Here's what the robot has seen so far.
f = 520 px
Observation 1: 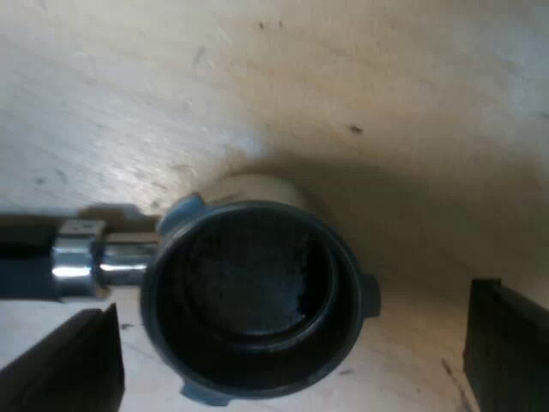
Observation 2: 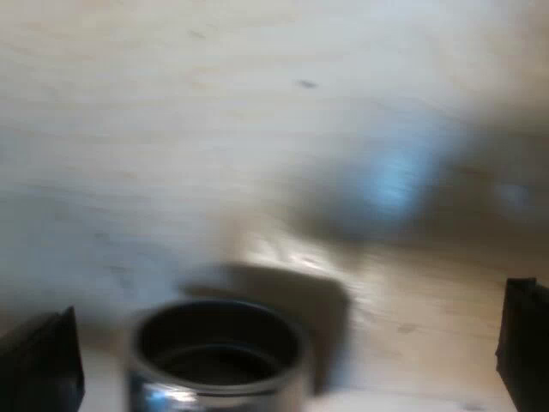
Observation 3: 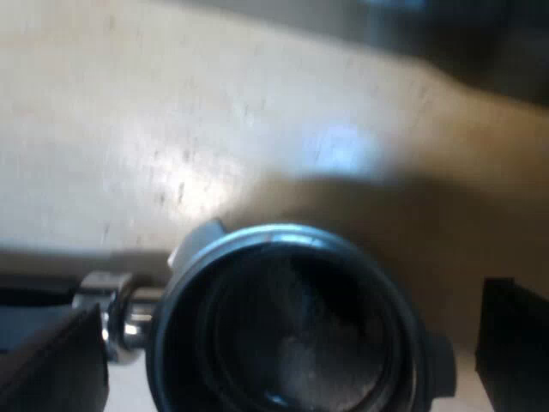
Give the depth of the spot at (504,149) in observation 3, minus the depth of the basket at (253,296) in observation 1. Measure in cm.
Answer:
-5 centimeters.
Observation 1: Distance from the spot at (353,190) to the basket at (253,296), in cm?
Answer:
Approximately 5 centimeters.
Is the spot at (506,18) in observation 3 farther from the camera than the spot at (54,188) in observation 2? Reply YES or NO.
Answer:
NO.
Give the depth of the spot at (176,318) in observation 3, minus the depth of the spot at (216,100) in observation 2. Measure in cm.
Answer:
-7 centimeters.
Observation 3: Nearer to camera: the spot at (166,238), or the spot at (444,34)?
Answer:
The spot at (444,34).
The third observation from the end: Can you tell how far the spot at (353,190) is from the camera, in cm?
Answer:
Approximately 17 centimeters.
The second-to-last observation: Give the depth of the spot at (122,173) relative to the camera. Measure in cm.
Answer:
Approximately 20 centimeters.
